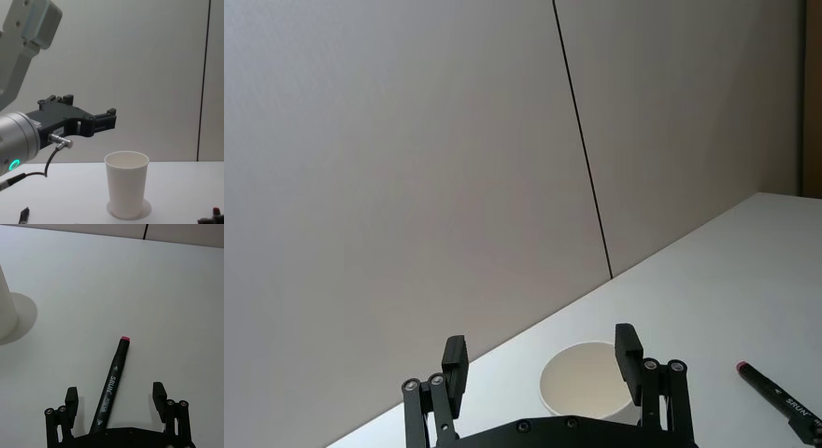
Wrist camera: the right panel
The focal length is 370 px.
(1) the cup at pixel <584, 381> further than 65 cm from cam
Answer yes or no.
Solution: no
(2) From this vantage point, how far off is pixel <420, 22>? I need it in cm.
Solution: 45.7 cm
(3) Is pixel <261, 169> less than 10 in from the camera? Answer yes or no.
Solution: no
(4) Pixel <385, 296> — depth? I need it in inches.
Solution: 20.4 in
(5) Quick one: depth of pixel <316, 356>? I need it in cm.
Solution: 49.1 cm
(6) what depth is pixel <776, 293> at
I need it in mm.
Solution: 544 mm
